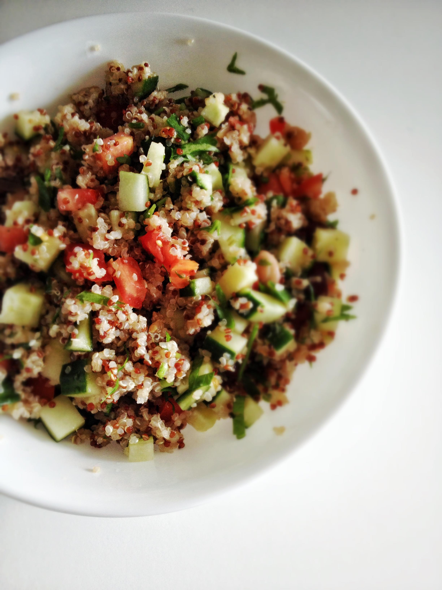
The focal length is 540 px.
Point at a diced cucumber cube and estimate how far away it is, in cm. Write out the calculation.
Pixel: (230, 239)
Edge pixels: (221, 213), (237, 259)
Apparent size = √((237 - 221)² + (259 - 213)²) = 49 px
Physical size ≈ 1.9 cm
Depth = focal length × physical size / apparent size = 540 × 1.9 / 49 = 20.9 cm
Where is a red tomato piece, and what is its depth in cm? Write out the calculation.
Pixel: (130, 282)
Edge pixels: (124, 258), (136, 308)
Apparent size = √((136 - 124)² + (308 - 258)²) = 51 px
Physical size ≈ 1.9 cm
Depth = focal length × physical size / apparent size = 540 × 1.9 / 51 = 20.1 cm
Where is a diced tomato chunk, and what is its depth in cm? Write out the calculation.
Pixel: (168, 258)
Edge pixels: (145, 233), (188, 280)
Apparent size = √((188 - 145)² + (280 - 233)²) = 64 px
Physical size ≈ 2.3 cm
Depth = focal length × physical size / apparent size = 540 × 2.3 / 64 = 19.4 cm
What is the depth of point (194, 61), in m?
0.206
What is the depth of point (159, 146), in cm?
19.7
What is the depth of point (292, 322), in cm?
21.8
